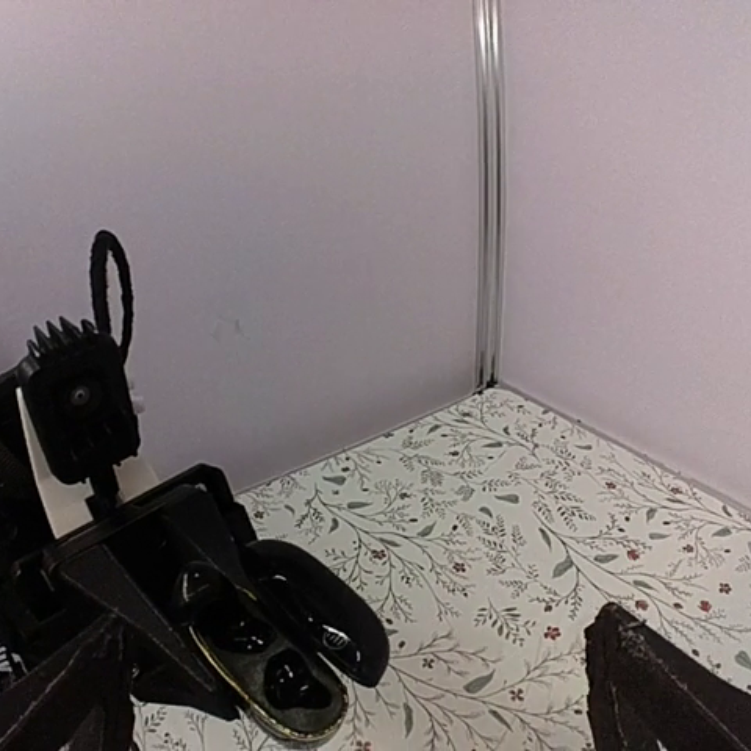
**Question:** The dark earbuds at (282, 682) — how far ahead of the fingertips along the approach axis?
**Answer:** The dark earbuds at (282, 682) is 0.014 m ahead.

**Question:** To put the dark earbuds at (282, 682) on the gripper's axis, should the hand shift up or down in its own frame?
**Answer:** Go down.

